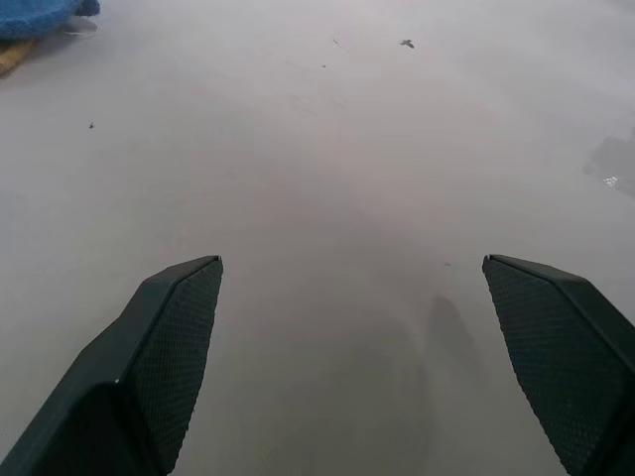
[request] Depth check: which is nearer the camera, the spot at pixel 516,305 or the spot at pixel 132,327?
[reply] The spot at pixel 132,327.
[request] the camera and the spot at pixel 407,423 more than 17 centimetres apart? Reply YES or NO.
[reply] NO.
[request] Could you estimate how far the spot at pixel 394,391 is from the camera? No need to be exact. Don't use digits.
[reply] Nine centimetres.
